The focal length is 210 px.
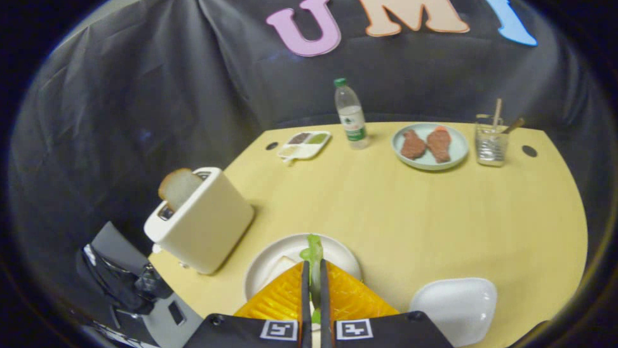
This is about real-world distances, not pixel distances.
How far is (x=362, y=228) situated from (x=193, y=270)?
0.409 meters

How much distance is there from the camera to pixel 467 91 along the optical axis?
524mm

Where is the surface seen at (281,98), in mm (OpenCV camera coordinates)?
(-137, -417, 942)

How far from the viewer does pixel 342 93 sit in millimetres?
497

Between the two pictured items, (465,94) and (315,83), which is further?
(315,83)

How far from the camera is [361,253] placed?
325 millimetres

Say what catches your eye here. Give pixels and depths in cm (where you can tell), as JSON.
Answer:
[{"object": "small divided sauce dish", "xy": [305, 145], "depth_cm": 67.5}, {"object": "white square tray", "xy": [457, 309], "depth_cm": 17.0}, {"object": "leafy greens", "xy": [313, 251]}, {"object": "yellow table", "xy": [415, 214], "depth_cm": 35.4}, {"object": "round white plate", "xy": [268, 263], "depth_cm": 34.8}, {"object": "white toaster", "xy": [202, 218], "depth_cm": 35.2}]

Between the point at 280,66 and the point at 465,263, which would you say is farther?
the point at 280,66

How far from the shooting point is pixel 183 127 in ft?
2.774

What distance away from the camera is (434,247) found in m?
0.284

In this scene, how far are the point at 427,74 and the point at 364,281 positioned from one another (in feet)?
2.448

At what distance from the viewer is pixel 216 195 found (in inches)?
15.09

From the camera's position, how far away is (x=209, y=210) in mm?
368

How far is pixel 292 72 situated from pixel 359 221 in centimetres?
78.0

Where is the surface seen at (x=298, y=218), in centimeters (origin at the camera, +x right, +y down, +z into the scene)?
(-2.2, 11.0, 43.9)

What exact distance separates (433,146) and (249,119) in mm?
929

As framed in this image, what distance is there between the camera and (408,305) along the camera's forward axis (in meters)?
0.219

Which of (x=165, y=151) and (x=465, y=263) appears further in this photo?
(x=165, y=151)
